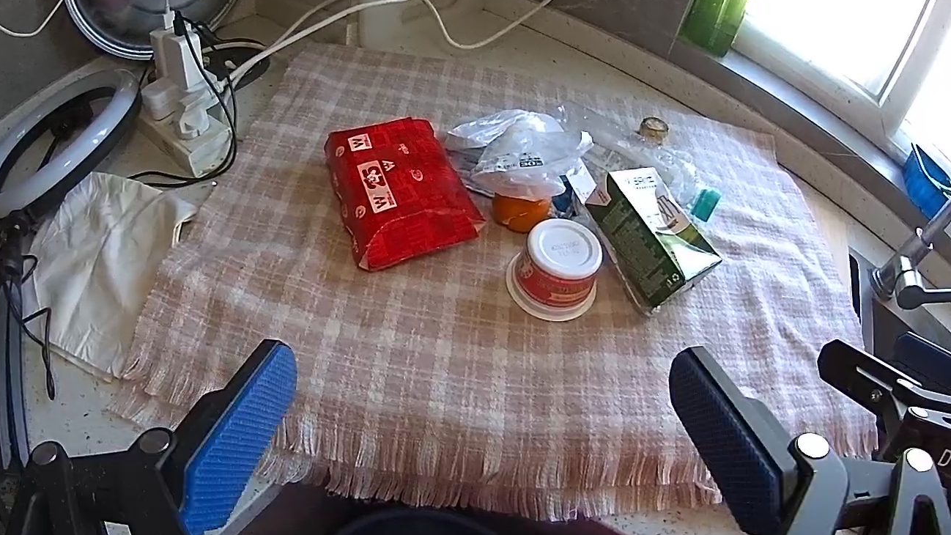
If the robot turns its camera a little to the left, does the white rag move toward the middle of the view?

yes

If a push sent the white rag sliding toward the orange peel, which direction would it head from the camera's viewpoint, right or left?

right

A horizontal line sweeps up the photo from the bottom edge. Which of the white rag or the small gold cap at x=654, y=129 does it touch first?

the white rag

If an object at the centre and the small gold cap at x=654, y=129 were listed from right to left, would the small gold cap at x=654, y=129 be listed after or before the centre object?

before

